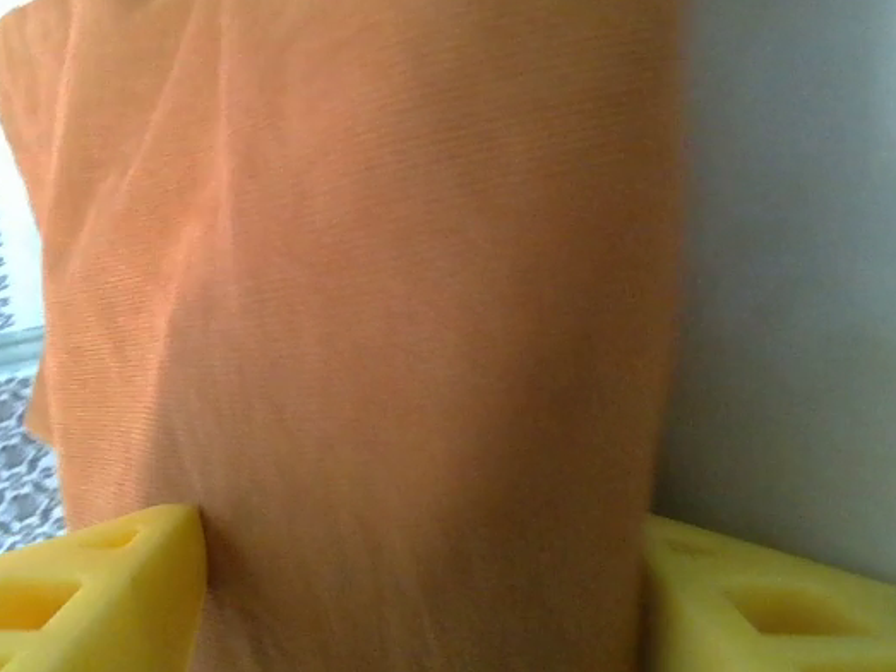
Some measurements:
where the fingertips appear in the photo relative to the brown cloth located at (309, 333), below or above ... Below.
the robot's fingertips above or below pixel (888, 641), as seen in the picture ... Above.
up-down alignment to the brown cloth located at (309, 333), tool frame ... Up by 28 millimeters.
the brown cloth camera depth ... 89 millimeters.
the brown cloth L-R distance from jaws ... Left by 12 millimeters.
